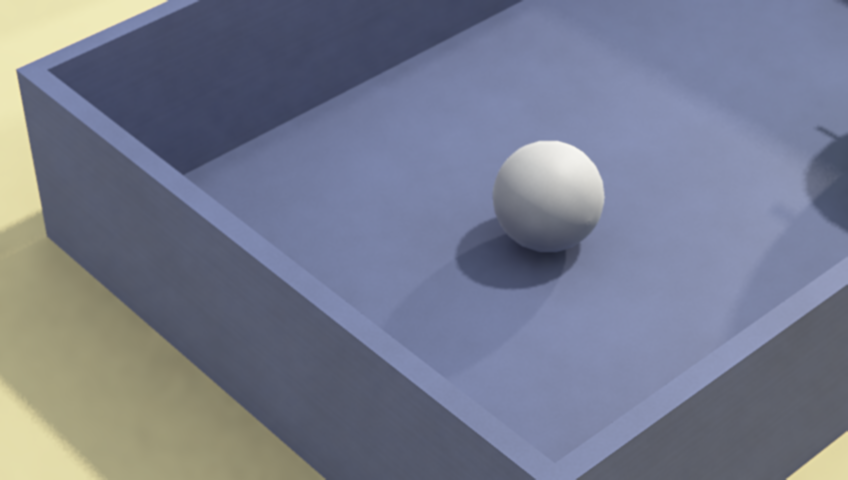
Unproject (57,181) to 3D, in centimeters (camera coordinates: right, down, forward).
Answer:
(-12.9, -2.1, 62.7)

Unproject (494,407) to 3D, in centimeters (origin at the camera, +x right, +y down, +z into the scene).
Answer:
(2.3, 5.5, 58.7)

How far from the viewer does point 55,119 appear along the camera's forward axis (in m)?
0.604

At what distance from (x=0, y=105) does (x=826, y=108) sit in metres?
0.332

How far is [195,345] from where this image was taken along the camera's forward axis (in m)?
0.599

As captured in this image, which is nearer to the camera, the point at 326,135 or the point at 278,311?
the point at 278,311

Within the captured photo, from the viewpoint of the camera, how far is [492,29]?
0.756 m

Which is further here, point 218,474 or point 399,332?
point 399,332

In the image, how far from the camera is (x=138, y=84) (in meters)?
0.643

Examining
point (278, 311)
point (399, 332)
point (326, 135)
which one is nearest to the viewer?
point (278, 311)

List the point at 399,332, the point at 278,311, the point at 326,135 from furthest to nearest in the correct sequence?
the point at 326,135, the point at 399,332, the point at 278,311

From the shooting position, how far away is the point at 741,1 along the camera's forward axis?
0.772 meters

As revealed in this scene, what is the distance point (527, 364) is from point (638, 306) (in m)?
0.049

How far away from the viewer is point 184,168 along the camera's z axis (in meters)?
0.680

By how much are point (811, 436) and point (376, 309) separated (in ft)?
0.512

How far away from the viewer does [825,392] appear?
55.3 centimetres

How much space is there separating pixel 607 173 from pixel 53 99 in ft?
0.697

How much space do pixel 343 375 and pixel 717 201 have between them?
203 millimetres

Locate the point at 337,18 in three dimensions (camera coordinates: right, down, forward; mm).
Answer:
(-34, -87, 698)

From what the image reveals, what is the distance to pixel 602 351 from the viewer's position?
0.606m

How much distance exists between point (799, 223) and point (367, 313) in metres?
0.165

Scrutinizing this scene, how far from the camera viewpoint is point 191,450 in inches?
22.71
